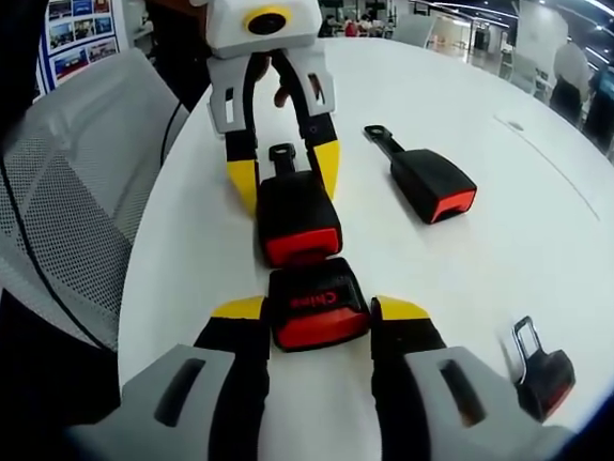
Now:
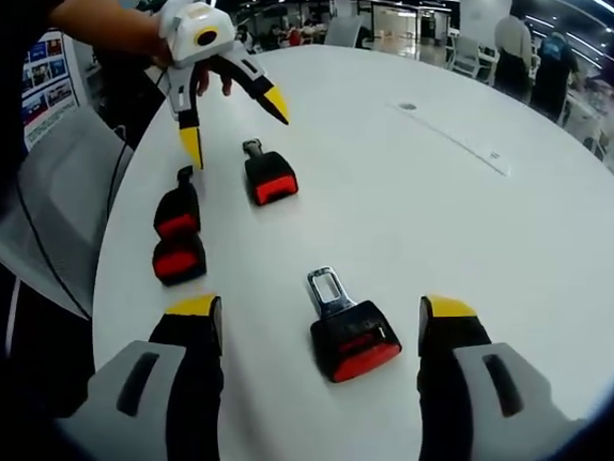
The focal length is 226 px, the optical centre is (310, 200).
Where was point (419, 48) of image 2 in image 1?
[471, 59]
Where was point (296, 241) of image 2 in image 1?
[487, 282]
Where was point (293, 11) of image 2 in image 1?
[349, 4]
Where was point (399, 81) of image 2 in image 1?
[491, 95]
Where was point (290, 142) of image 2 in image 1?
[426, 141]
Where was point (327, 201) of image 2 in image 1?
[500, 230]
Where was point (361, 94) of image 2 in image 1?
[467, 101]
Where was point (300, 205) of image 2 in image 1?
[476, 232]
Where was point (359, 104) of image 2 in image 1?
[472, 112]
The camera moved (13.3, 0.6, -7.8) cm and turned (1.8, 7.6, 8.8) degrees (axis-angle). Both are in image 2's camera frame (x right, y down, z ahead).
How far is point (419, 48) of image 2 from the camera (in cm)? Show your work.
In image 1: (471, 59)
Lens distortion: too large to triangulate
Depth: about 423.7 cm
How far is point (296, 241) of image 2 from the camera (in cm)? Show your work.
In image 1: (487, 282)
Lens distortion: too large to triangulate
Depth: about 21.2 cm
